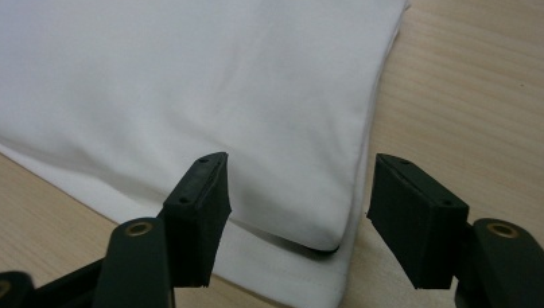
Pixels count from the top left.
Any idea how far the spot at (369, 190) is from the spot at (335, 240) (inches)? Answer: 1.1 inches
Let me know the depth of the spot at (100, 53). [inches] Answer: 6.4 inches
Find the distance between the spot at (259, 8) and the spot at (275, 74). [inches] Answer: 1.9 inches
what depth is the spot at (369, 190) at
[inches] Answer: 5.1 inches
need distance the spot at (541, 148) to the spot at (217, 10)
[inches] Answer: 7.3 inches
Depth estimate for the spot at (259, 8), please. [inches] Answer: 6.7 inches
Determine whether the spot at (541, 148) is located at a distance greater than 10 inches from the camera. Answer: No
